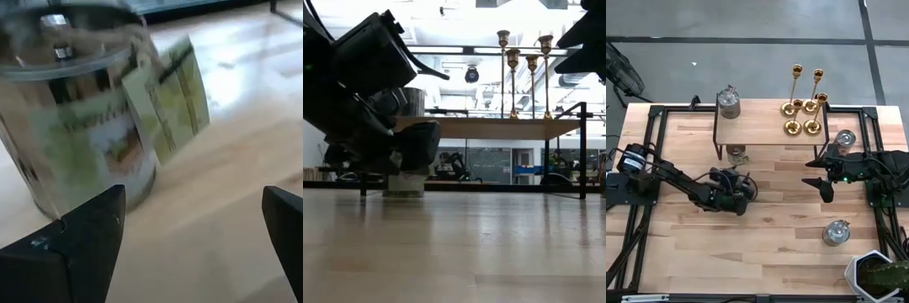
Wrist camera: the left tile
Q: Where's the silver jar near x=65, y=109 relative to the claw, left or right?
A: left
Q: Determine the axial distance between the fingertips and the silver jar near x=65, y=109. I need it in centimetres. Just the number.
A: 0.6
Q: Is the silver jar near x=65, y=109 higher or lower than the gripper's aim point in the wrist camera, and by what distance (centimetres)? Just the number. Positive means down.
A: -3.6
